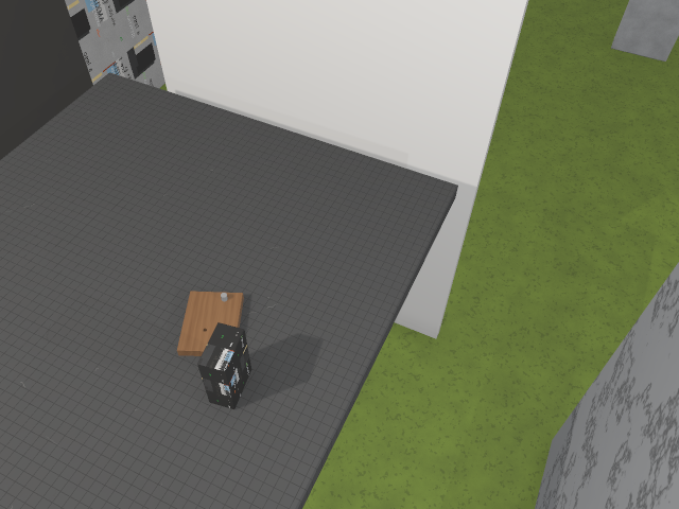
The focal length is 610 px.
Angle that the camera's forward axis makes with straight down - 40°
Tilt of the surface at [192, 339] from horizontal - 0°
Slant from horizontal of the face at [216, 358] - 0°
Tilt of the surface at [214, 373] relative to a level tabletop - 89°
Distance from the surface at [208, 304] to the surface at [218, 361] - 14.6 centimeters
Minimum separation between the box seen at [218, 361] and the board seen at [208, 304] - 0.8 centimeters
